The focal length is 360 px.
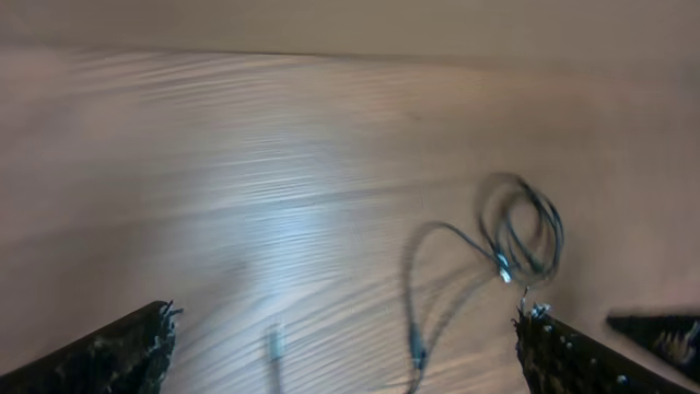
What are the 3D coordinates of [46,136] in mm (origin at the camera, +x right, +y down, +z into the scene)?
(-266, -54, 307)

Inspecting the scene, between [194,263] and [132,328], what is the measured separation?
277 millimetres

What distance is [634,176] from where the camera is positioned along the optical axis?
1.979ft

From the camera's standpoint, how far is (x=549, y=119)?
546 mm

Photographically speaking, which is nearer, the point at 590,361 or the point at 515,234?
the point at 590,361

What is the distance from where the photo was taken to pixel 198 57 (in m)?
0.365

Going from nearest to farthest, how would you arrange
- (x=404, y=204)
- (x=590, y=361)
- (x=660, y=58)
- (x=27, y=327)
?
(x=590, y=361), (x=27, y=327), (x=404, y=204), (x=660, y=58)

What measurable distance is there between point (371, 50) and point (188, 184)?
26.3 centimetres

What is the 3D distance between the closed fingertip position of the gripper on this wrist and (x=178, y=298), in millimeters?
284

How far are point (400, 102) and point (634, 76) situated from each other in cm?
51.6

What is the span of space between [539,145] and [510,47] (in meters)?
0.148

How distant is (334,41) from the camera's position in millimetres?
397

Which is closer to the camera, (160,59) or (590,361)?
(590,361)

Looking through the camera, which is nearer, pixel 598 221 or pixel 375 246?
pixel 375 246

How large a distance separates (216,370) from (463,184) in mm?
352

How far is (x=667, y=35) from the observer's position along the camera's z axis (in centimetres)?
58.3

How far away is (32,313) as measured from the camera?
0.284 metres

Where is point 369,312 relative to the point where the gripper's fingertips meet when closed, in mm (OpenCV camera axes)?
(21, 92, 294)

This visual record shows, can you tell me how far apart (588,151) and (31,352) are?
72.8 cm

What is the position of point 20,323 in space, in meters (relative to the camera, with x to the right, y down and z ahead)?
(-0.263, 0.100, 0.281)

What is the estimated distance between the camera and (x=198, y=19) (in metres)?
0.322

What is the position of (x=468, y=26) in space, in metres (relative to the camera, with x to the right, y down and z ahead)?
(0.143, -0.207, 0.429)

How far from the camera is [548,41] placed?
1.666 feet

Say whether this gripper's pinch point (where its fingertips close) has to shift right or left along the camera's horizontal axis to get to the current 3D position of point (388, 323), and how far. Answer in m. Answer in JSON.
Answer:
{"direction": "right", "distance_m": 0.043}

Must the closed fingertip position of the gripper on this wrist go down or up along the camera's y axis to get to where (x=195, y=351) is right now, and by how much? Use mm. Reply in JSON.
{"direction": "down", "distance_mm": 107}

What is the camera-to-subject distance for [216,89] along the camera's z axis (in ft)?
1.204

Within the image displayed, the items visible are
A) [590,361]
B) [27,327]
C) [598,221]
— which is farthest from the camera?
[598,221]
